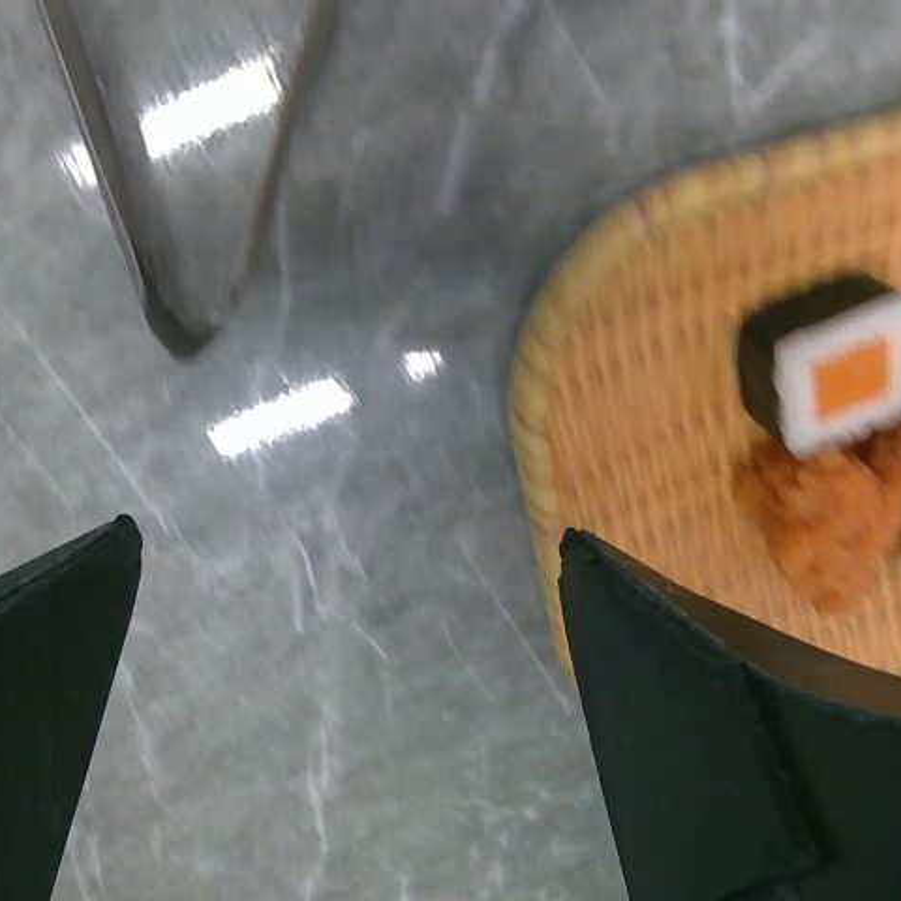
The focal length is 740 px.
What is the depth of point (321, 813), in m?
0.306
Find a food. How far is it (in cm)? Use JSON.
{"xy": [832, 357], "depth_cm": 19.3}
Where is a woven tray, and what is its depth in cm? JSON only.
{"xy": [631, 427], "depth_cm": 21.9}
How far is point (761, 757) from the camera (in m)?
0.071
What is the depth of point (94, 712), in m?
0.127
